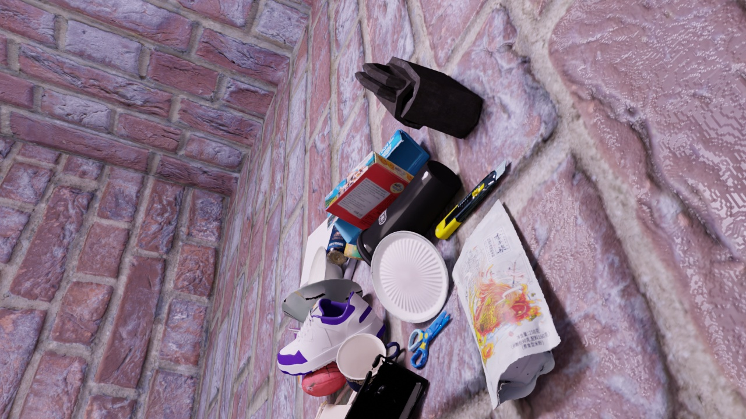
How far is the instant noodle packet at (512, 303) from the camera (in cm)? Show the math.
Opposite edges: (479, 222), (531, 391)
Actual size parallel to the image plane ≈ 23.5 cm
Apparent size = √((531 - 479)² + (391 - 222)²) = 177 px
Focal length ≈ 530 px
Depth = focal length × actual size / apparent size = 530 × 23.5 / 177 = 70.4 cm
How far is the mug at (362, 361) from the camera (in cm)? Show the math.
Opposite edges: (348, 384), (398, 343)
Actual size parallel to the image plane ≈ 11.4 cm
Apparent size = √((398 - 348)² + (384 - 343)²) = 65 px
Depth = focal length × actual size / apparent size = 530 × 11.4 / 65 = 93.0 cm
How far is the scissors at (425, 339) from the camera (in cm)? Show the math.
Opposite edges: (445, 310), (413, 367)
Actual size parallel to the image plane ≈ 10.5 cm
Apparent size = √((445 - 413)² + (367 - 310)²) = 65 px
Depth = focal length × actual size / apparent size = 530 × 10.5 / 65 = 85.6 cm
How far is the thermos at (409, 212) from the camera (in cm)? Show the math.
Opposite edges: (453, 171), (367, 263)
Actual size parallel to the image plane ≈ 22.4 cm
Apparent size = √((453 - 367)² + (263 - 171)²) = 126 px
Depth = focal length × actual size / apparent size = 530 × 22.4 / 126 = 94.2 cm
